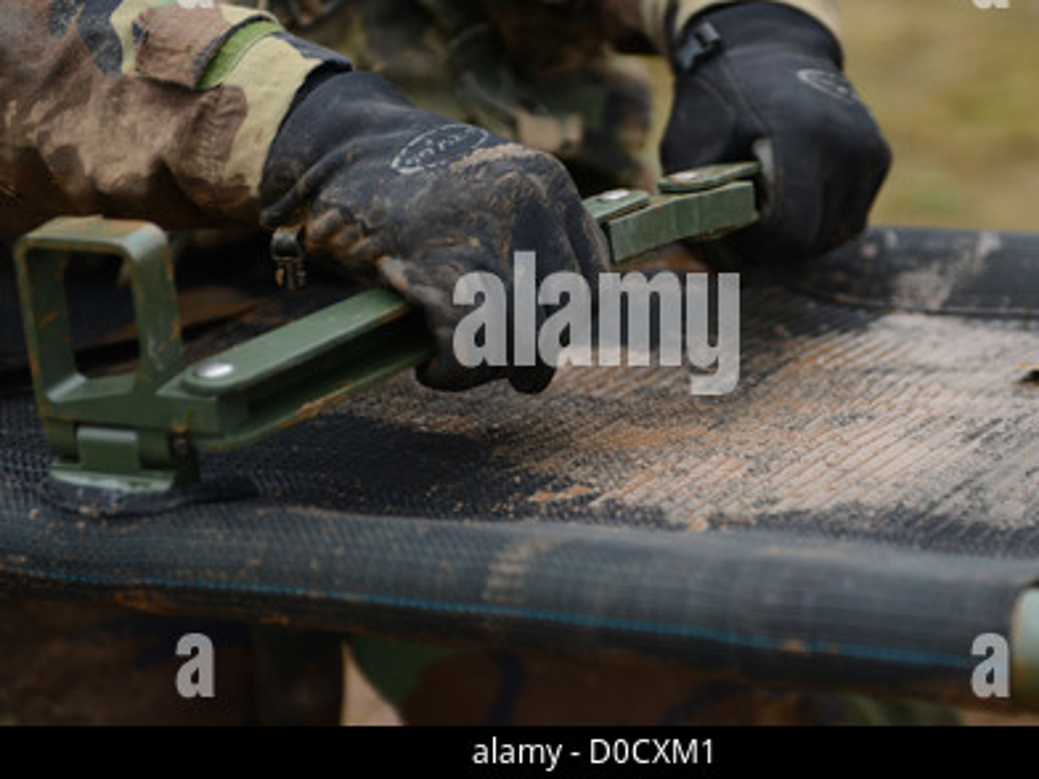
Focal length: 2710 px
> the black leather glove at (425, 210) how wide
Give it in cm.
9.0 centimetres
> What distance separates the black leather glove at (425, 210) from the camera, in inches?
51.9 inches
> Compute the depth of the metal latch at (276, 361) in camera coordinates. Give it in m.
1.280 metres
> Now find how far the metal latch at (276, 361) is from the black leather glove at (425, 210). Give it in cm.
10.7 centimetres
